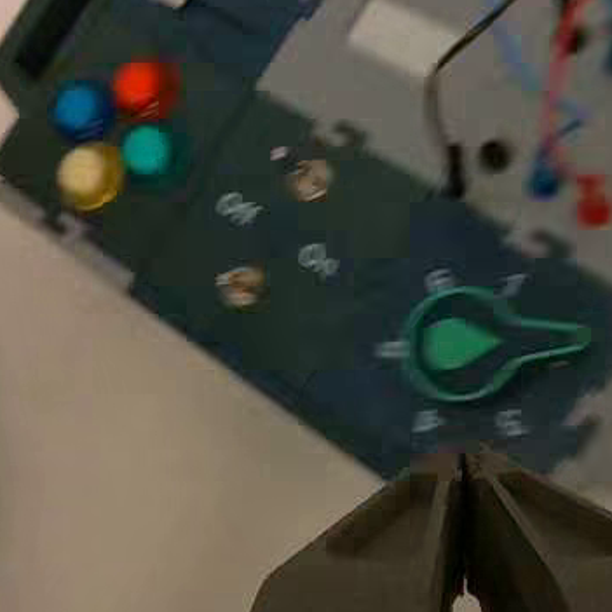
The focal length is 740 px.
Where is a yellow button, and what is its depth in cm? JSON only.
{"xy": [93, 171], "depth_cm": 34.4}
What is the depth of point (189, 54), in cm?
35.0
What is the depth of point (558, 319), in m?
0.282
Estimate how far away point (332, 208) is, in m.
0.316
